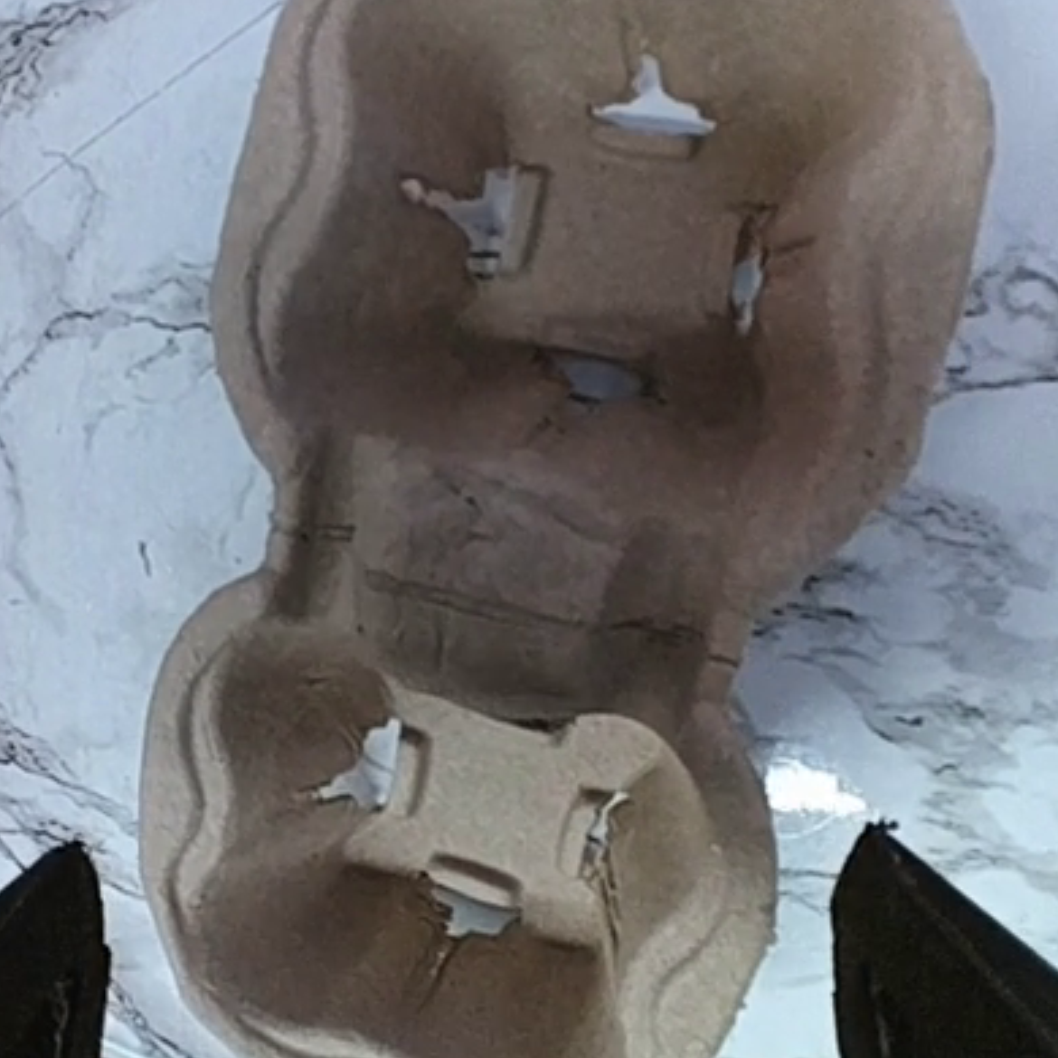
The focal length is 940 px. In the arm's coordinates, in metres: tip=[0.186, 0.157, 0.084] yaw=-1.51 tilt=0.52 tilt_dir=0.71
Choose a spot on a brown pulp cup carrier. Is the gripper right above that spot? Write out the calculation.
Brown pulp cup carrier: pixel (600, 229)
Where the gripper would land: (605, 693)
Error right in the image ≈ 0.000 m
Error up in the image ≈ 0.083 m
Image right, in the arm's axes = (cos(yaw), sin(yaw)) = (cos(-1.51), sin(-1.51)) = (0.061, -0.998)
Image up, in the arm's axes = (-sin(yaw), cos(yaw)) = (0.998, 0.061)
Move = error right · image right + error up · image up = 0.000 · (0.061, -0.998) + 0.083 · (0.998, 0.061) = (0.083, 0.005) m
Target = tip + move = (0.186, 0.157) + (0.083, 0.005) = (0.269, 0.162) m
Length of the move = √(0.083² + 0.005²) = 0.083 m
Lined up (within 0.02 m)? 0.083 ≥ 0.02, so no
